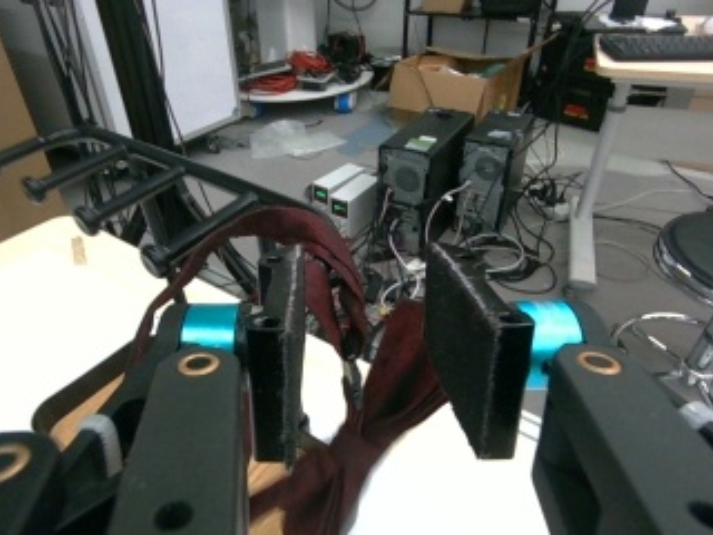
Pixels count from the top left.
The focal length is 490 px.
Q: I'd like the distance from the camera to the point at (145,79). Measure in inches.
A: 43.5
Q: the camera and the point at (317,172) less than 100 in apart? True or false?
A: true
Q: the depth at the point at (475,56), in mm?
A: 2570
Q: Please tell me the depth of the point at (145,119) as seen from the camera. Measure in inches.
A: 46.0
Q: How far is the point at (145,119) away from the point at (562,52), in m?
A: 2.028
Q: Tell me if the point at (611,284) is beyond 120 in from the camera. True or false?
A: false
